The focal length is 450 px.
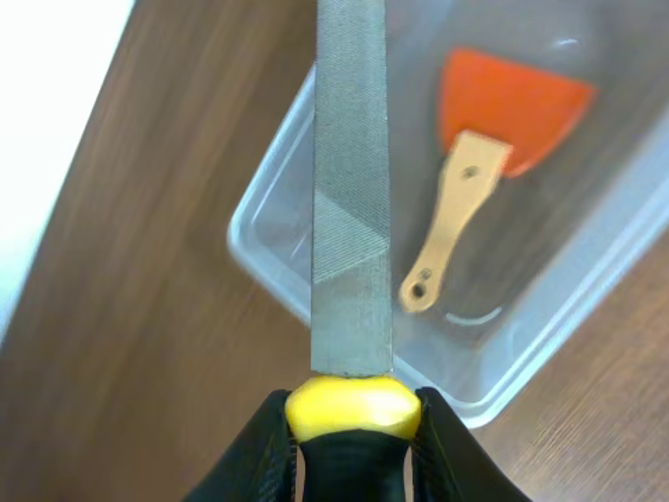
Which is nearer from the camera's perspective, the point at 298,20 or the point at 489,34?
the point at 489,34

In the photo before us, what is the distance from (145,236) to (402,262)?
24.5 centimetres

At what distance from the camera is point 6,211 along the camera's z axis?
0.436 meters

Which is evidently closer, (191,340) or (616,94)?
(616,94)

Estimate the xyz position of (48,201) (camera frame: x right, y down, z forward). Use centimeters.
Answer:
(-28.6, -4.9, 46.5)

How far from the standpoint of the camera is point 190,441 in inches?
17.05

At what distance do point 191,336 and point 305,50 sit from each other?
26.7 centimetres

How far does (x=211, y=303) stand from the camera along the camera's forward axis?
1.346 feet

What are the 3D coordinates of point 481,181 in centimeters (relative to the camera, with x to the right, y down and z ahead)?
(9.8, -4.6, 29.7)

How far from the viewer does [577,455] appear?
1.001 feet

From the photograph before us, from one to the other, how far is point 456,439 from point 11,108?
0.449m

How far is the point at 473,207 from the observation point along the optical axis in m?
0.299

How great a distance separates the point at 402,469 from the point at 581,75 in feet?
0.964

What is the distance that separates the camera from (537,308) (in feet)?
1.007

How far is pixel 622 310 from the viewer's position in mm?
288

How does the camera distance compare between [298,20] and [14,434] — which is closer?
[298,20]

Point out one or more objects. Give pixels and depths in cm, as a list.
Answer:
- flat metal file (350, 195): 8.9 cm
- scraper (489, 140): 30.2 cm

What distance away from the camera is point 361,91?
0.314ft
